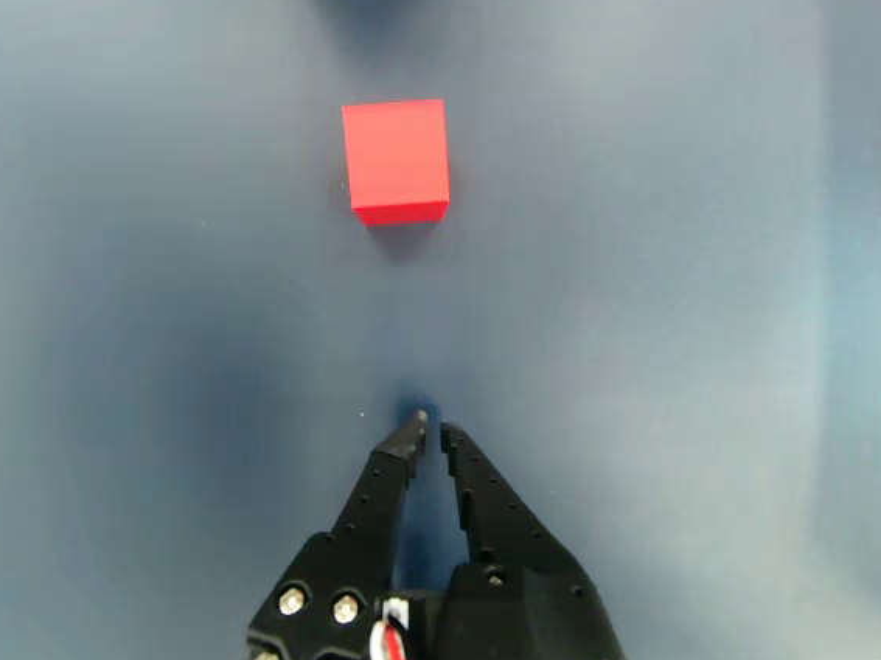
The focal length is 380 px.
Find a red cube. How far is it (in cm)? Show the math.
Pixel: (396, 159)
Edge pixels: (347, 166), (448, 159)
Size in the image = sqrt((448 - 347)^2 + (166 - 159)^2) = 101 px
Physical size: about 3.0 cm
Distance from the camera = focal length * physical size / size in the image = 380 * 3.0 / 101 = 11.3 cm
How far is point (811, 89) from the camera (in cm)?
15.4
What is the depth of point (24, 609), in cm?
15.8
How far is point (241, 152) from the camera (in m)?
0.154
